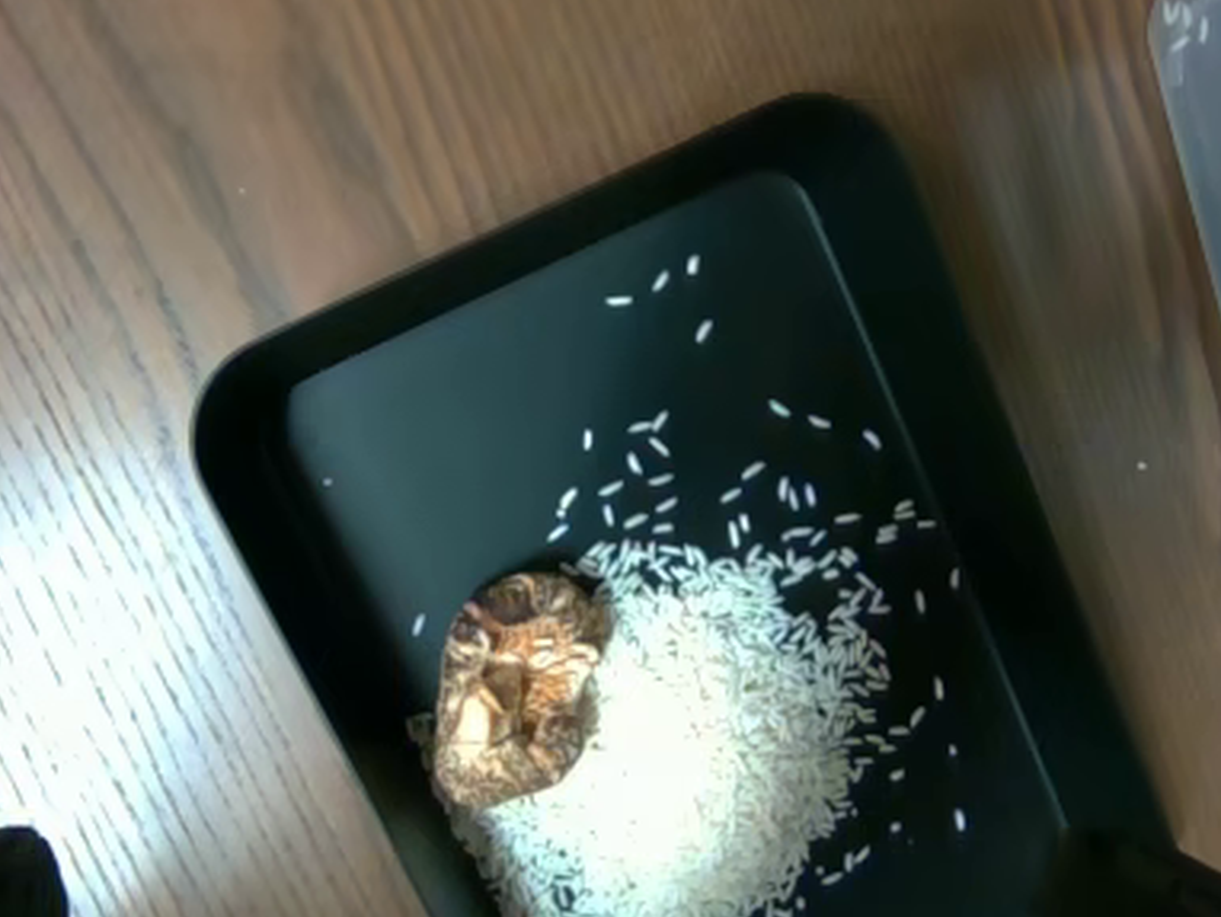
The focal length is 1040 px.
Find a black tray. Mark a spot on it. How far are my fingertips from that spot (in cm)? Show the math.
Where the fingertips would meet: at (542, 877), depth ≈ 9.5 cm
Black tray: at (394, 416), depth ≈ 28.4 cm
Ahead = object depth − fingertip depth = 28.4 − 9.5 = 18.9 cm
Right of the fingertips ≈ -4.2 cm
Down from the fingertips ≈ -5.9 cm
Straight-line distance = √(ahead² + right² + down²) = √(18.9² + (-4.2)² + (-5.9)²) = 20.2 cm
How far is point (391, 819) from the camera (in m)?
0.275
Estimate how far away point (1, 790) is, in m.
0.287
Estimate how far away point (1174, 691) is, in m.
0.322
